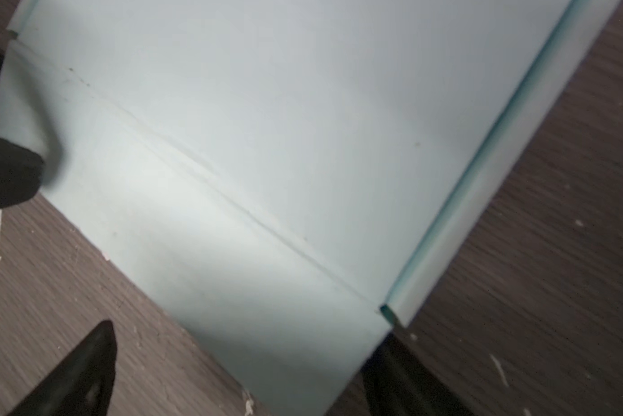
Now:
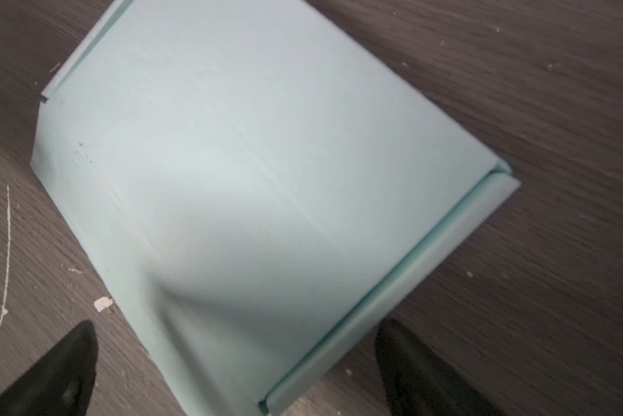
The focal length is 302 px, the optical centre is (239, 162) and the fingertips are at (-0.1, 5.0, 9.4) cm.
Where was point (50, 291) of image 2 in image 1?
[50, 235]
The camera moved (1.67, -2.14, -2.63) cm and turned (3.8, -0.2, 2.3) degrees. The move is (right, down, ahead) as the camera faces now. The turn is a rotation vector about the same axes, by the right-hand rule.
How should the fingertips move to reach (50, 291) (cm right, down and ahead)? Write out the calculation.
Match in image 1: (50, 235)
Lens distortion: small, but non-square pixels can throw off triangulation
Depth ≈ 17.2 cm
Right of the camera ≈ -10.7 cm
Down from the camera ≈ 6.8 cm
From the fingertips = (right, down, depth) − fingertips = (-10.7, 6.8, 17.2) − (-0.1, 5.0, 9.4) = (-10.6, 1.8, 7.8) cm
Would the fingertips close on that exact spot? no
